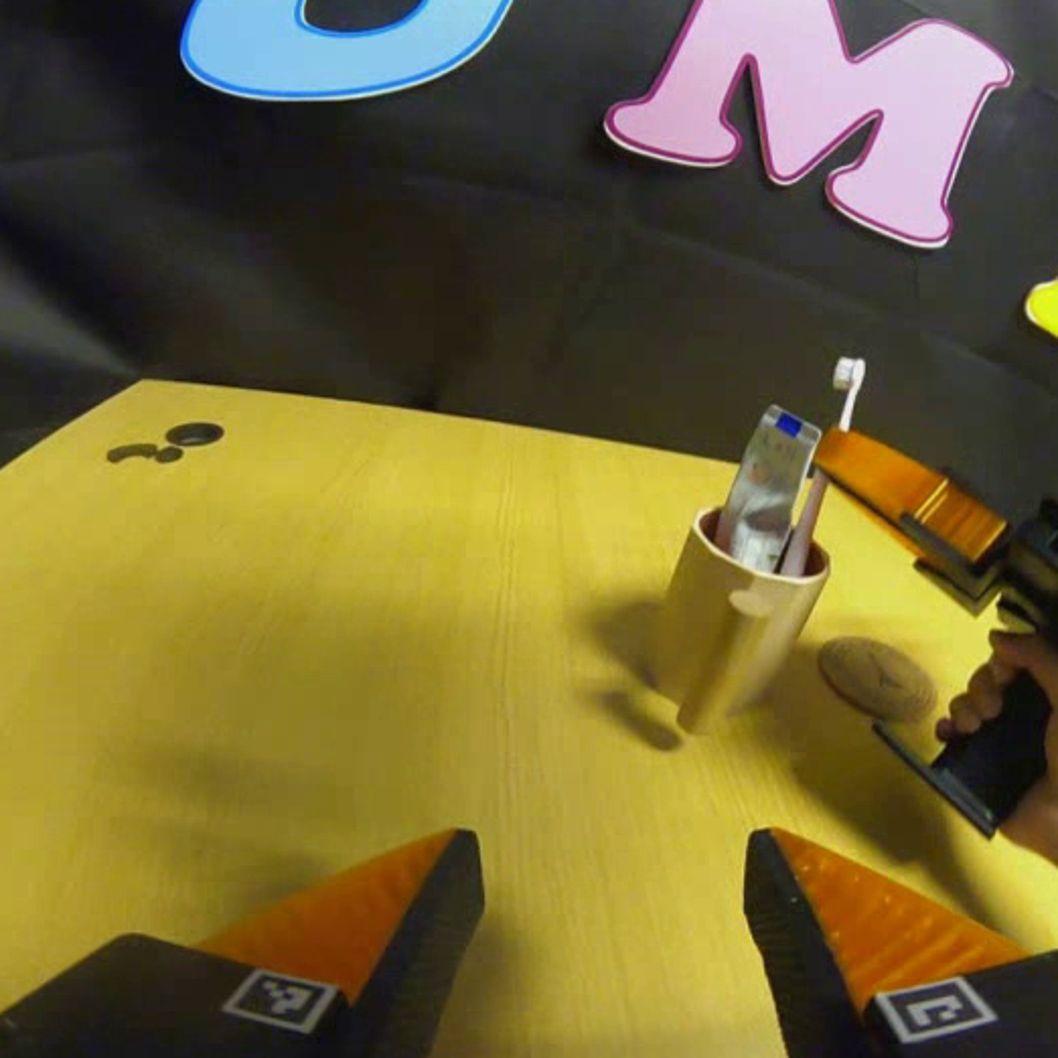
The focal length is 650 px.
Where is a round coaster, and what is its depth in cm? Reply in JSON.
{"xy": [876, 675], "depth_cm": 41.7}
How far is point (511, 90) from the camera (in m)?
0.384
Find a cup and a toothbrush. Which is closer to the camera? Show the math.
Cup: at (732, 619), depth ≈ 27.6 cm
Toothbrush: at (795, 548), depth ≈ 33.5 cm
Depths: 27.6 < 33.5
Answer: cup
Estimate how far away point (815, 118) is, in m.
0.419
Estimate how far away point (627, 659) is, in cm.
37.8
